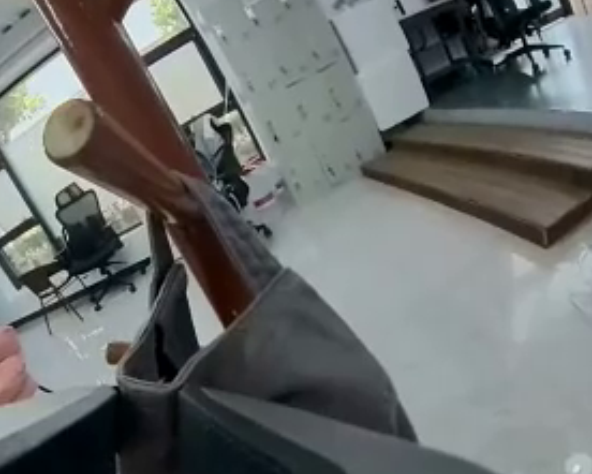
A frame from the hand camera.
Q1. I'd like the distance from the camera to the wooden coat stand seen at (106,86). Report lengths in m. Answer in JSON.
A1. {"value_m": 0.10}

Q2. How far is pixel (63,292) beyond pixel (361,324) as seen from the camera in m? Answer in JSON.
A2. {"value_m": 1.45}

Q3. How far does pixel (453,164) lie from the point of view of this shot in m? Answer in JSON.
A3. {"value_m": 2.20}

Q4. From where this photo was taken, how far away is pixel (260,153) in m? Answer in JSON.
A4. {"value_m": 3.49}

